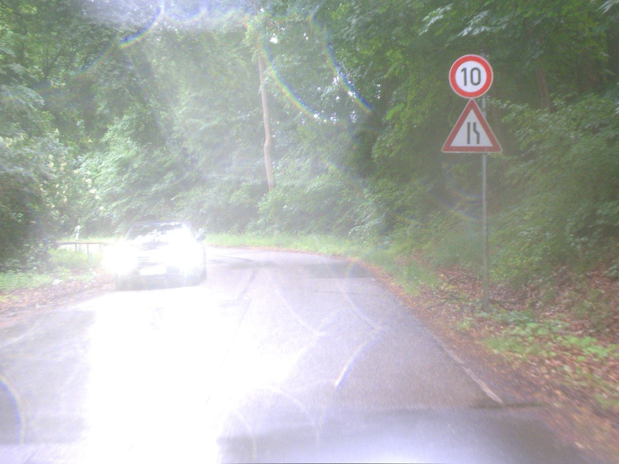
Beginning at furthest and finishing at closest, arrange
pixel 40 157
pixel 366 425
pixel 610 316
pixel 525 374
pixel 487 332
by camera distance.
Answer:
pixel 40 157 > pixel 610 316 > pixel 487 332 > pixel 525 374 > pixel 366 425

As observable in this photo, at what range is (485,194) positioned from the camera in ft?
144

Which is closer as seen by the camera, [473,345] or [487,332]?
[473,345]

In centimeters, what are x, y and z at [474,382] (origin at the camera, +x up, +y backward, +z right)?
(-132, -1167, 146)

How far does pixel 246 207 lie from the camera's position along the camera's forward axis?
75193mm

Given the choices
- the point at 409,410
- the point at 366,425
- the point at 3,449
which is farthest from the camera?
the point at 409,410

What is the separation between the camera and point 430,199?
153ft

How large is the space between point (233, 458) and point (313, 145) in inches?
2380

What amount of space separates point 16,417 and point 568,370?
5.19 meters

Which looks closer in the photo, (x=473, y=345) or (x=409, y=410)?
(x=409, y=410)

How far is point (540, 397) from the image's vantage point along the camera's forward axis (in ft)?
34.8

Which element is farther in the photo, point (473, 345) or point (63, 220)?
point (63, 220)

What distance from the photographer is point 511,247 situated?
2731 centimetres

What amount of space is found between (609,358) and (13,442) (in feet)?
22.1

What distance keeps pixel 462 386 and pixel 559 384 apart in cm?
85

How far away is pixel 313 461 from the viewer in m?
7.99

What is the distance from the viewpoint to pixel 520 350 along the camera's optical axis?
13297 mm

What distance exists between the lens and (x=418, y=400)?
1066 cm

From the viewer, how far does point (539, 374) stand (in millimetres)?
11816

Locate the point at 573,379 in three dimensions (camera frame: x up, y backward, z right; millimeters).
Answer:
(-1277, -11547, 2304)

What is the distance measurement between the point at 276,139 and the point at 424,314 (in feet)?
170

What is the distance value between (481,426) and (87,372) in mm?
4627

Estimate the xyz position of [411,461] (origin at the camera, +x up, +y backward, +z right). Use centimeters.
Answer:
(-137, -796, 61)
